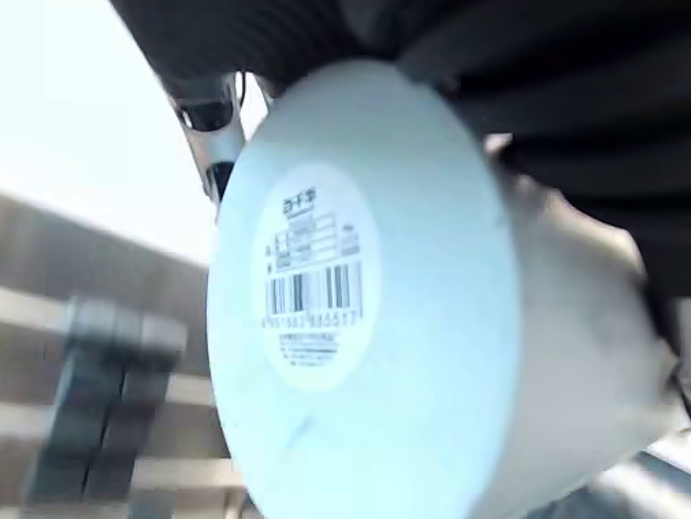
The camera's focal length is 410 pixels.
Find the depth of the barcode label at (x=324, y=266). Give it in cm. 7.8 cm
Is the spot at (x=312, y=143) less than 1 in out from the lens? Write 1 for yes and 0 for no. 0
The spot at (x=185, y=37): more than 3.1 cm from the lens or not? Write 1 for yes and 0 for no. 1
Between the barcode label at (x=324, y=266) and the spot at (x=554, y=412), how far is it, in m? 0.044 m
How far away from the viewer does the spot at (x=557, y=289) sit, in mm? 58 mm
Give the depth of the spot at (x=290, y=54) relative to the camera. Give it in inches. 3.1 in
